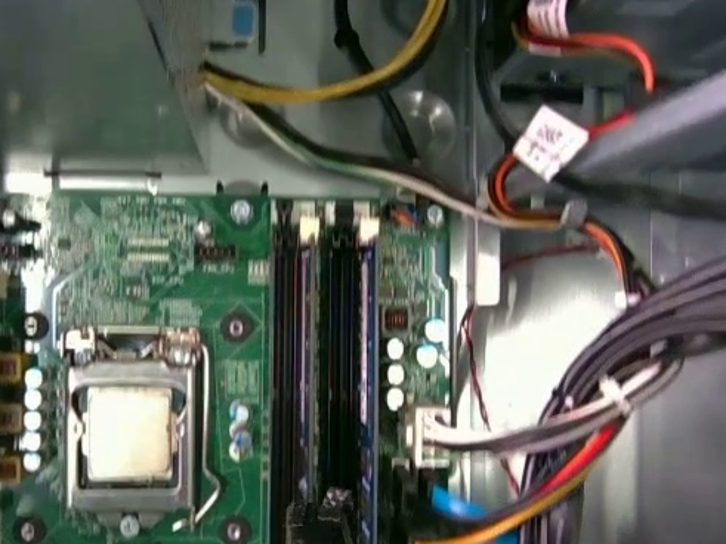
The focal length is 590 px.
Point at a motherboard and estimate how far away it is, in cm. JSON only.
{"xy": [80, 393], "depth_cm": 21.0}
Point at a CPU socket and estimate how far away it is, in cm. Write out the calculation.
Location: (132, 404)
Edge pixels: (134, 329), (138, 515)
Span in the image = √((138 − 134)² + (515 − 329)²) = 186 px
Actual span ≈ 6.8 cm
Depth = focal length × actual span ÷ span in the image = 590 × 6.8 ÷ 186 = 21.6 cm
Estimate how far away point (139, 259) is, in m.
0.217
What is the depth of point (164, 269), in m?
0.218
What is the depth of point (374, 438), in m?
0.192
